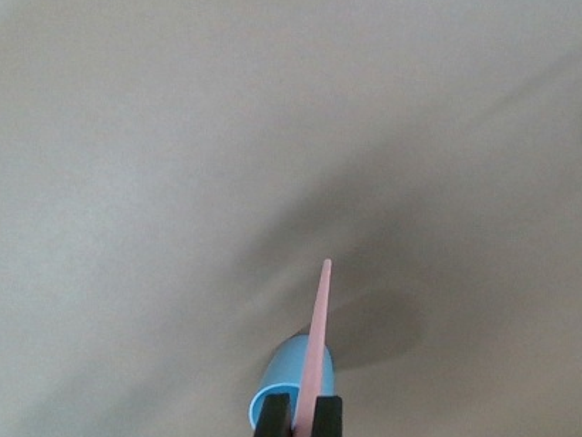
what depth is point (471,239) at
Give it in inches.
Approximately 20.9 in
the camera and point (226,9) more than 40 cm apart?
Yes
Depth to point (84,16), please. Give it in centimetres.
Approximately 51.8 cm
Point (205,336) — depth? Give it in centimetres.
Approximately 62.0 cm
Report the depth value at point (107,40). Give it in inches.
Approximately 20.6 in
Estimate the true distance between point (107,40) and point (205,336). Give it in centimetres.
Approximately 32.0 cm
